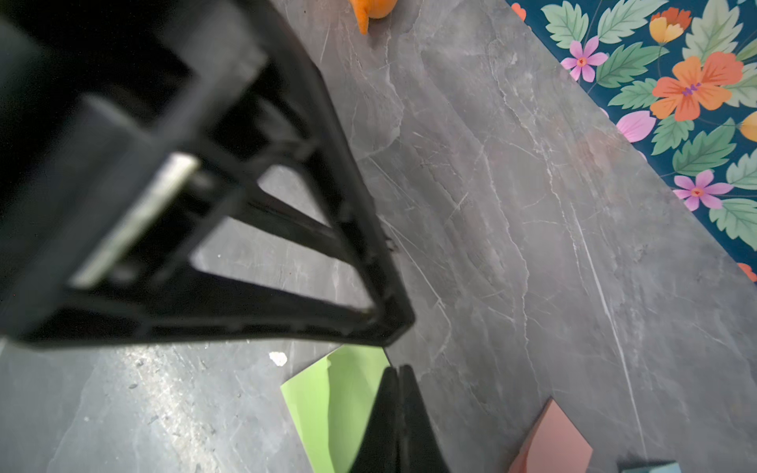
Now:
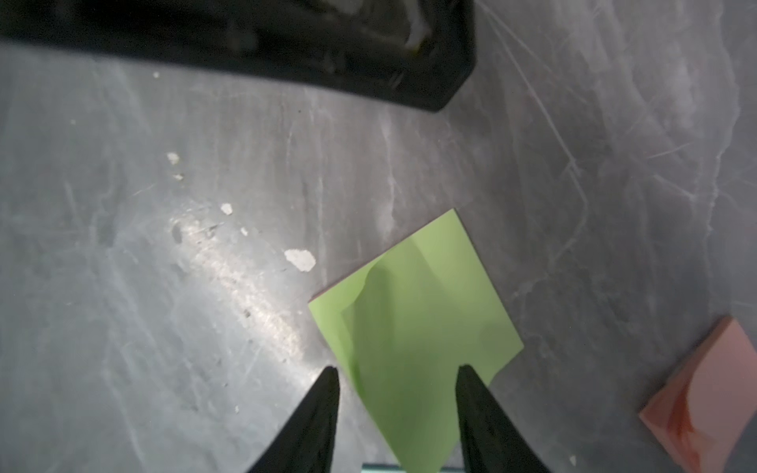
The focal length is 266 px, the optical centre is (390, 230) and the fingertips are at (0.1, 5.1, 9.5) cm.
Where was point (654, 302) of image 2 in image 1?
[501, 388]
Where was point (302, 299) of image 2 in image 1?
[276, 384]
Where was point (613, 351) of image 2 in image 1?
[479, 426]
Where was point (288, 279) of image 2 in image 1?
[268, 371]
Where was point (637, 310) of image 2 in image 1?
[491, 395]
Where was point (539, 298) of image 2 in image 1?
[426, 385]
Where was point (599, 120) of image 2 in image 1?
[452, 277]
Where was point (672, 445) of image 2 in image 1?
out of view
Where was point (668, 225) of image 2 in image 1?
[501, 337]
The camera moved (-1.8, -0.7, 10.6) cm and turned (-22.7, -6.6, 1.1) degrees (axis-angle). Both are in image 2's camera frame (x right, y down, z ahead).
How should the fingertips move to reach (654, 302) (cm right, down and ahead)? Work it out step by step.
In image 1: (501, 388)
Lens distortion: small
With the camera's turn undone = (501, 388) rotated by (22.7, 6.6, -1.1) degrees = (523, 270)
Parallax in x = 523 - 654 = -131 px
Pixels from centre = 523 - 390 = 133 px
Depth = (focal length * move right - pixels from centre * move ahead) / parallax = (266 * (-1.8) - 133 * 10.6) / (-131) = (-478.8 - 1409.8) / (-131) = -1888.6 / (-131) = 14.4 cm
Right of the camera: about 14.3 cm
Down from the camera: about 3.7 cm
From the fingertips = (right, down, depth) - fingertips = (14.3, 3.7, 14.4) - (0.1, 5.1, 9.5) = (14.2, -1.4, 4.9) cm
Is that point where the fingertips would close? no
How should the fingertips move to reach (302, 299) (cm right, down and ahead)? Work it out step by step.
In image 1: (276, 384)
Lens distortion: small, but non-square pixels can throw off triangulation
Depth by eye: about 11.9 cm
Right of the camera: about -3.9 cm
Down from the camera: about 2.9 cm
From the fingertips = (right, down, depth) - fingertips = (-3.9, 2.9, 11.9) - (0.1, 5.1, 9.5) = (-4.0, -2.2, 2.4) cm
Is that point where the fingertips would close? no
